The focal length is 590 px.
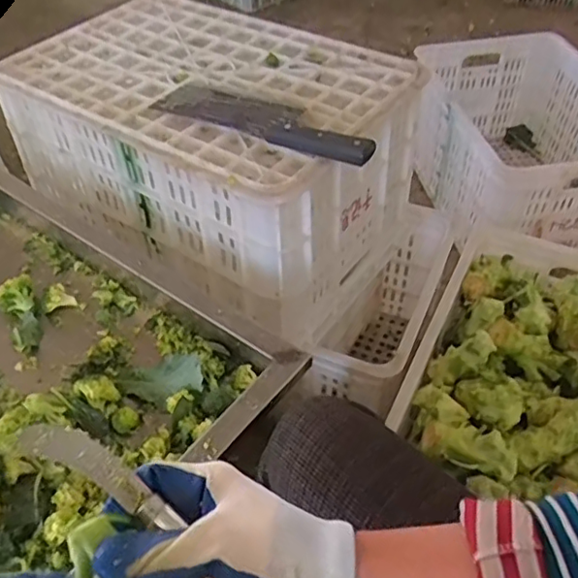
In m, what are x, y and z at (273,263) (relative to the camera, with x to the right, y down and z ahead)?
(-0.017, -0.029, 0.678)

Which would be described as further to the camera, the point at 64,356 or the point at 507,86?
the point at 507,86

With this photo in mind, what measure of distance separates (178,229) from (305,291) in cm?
18.3

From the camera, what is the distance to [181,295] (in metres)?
0.649

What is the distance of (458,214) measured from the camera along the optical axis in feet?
4.518

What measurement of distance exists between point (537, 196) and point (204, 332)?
2.625 ft

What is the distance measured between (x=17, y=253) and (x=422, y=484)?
645 millimetres

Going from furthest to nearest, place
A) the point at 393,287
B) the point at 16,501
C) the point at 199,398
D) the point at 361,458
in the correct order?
the point at 393,287 → the point at 199,398 → the point at 16,501 → the point at 361,458

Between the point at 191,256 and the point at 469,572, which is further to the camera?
the point at 191,256

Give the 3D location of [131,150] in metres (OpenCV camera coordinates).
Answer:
(-0.193, -0.169, 0.727)

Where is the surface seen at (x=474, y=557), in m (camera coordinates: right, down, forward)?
(0.101, 0.145, 0.324)

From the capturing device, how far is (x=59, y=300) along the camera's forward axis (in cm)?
69.9

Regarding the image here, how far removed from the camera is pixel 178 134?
2.271 feet

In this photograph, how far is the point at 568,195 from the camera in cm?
118.4

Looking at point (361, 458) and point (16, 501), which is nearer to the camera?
point (361, 458)

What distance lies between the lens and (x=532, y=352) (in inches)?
32.49

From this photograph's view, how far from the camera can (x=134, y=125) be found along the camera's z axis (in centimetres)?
72.2

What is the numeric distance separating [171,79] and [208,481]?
0.623 m

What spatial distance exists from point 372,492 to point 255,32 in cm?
72.6

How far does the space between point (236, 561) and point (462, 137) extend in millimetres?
1133

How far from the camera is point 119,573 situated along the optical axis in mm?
304

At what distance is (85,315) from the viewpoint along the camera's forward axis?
0.699m

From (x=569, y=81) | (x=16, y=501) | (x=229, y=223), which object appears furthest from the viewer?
(x=569, y=81)
